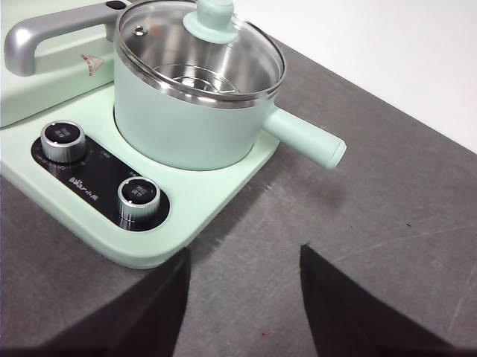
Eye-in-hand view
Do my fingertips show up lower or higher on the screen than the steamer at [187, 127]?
lower
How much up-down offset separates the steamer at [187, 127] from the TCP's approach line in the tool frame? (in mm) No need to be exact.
up by 8
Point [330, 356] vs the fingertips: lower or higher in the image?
lower
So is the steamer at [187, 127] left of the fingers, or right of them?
left
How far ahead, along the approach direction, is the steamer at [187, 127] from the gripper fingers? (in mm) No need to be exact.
178
